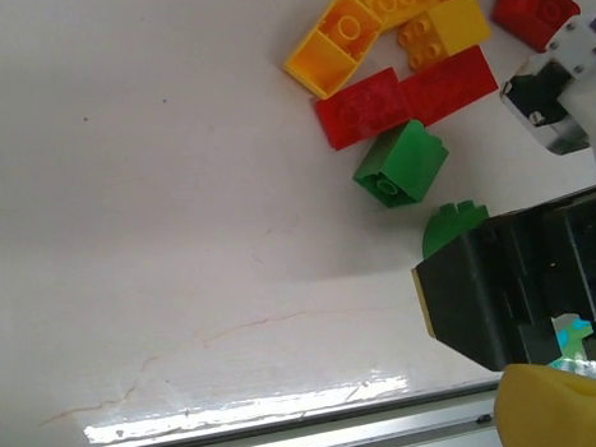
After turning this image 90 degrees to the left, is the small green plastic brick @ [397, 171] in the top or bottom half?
top
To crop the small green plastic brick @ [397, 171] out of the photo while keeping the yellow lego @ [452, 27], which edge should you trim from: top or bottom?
bottom
